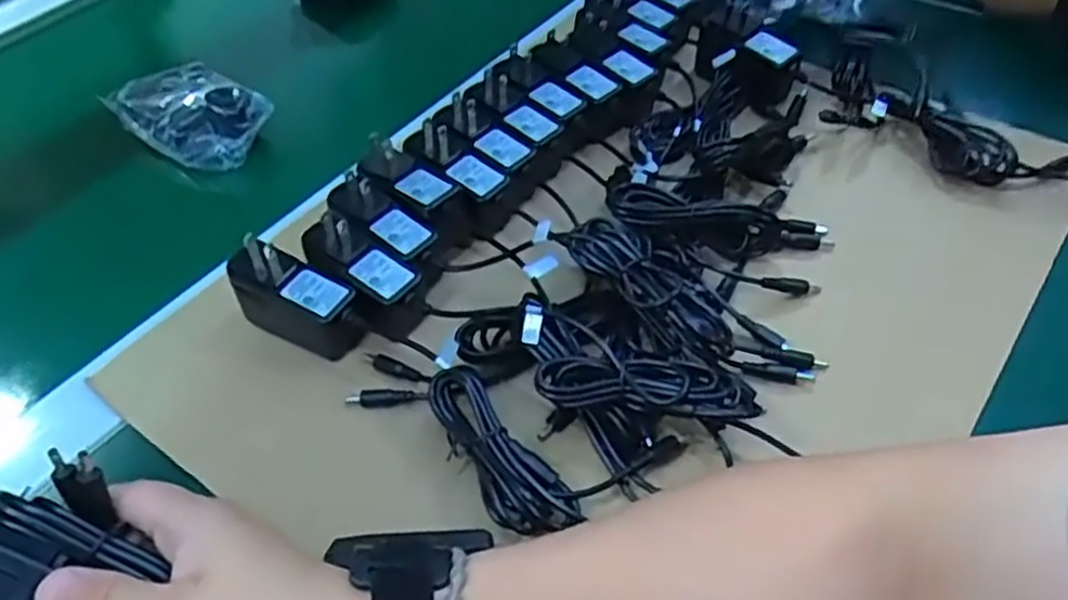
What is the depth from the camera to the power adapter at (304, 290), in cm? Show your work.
Edge pixels: (227, 263), (362, 339)
True size across the view ≈ 8.3 cm
Apparent size = √((362 - 227)² + (339 - 263)²) = 155 px
Focal length ≈ 810 px
Distance from the camera = focal length · true size / apparent size = 810 · 8.3 / 155 = 43.4 cm
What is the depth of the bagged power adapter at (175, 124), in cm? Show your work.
Edge pixels: (113, 92), (243, 164)
True size across the view ≈ 11.1 cm
Apparent size = √((243 - 113)² + (164 - 92)²) = 149 px
Distance from the camera = focal length · true size / apparent size = 810 · 11.1 / 149 = 60.3 cm
